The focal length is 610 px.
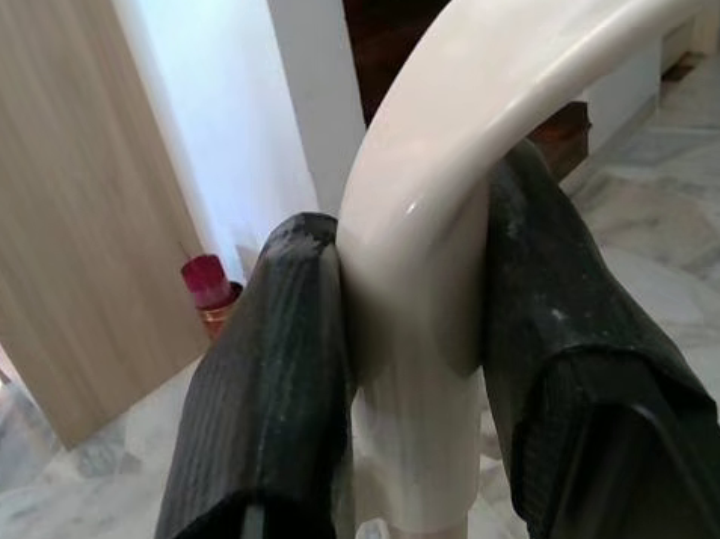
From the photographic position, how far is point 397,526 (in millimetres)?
115

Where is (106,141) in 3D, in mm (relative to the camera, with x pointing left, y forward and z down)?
(482, 1128, -244)

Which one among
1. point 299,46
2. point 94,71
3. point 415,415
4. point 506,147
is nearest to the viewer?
point 506,147

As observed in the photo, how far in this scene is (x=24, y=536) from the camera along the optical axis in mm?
1079

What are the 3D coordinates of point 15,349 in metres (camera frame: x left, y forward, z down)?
(0.631, 1.103, 0.146)

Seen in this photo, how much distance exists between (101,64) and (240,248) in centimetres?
43.1

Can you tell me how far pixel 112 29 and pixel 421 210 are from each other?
1.201 m

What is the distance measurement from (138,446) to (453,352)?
1.257 metres

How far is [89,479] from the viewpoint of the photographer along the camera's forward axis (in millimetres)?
1161

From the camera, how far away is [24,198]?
1049 mm

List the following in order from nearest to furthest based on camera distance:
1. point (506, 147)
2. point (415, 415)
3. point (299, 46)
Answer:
point (506, 147)
point (415, 415)
point (299, 46)

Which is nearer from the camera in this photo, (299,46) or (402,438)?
(402,438)

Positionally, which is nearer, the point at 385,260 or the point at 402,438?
the point at 385,260

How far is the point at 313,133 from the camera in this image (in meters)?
0.939

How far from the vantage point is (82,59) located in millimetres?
1057

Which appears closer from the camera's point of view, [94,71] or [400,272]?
[400,272]

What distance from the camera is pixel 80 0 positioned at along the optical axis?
1031 mm

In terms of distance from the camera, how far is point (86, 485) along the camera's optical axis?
1.148m

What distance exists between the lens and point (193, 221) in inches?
51.28

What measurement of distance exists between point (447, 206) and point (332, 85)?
3.042ft

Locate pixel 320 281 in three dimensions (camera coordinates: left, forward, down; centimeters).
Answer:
(0.4, 6.8, 0.1)
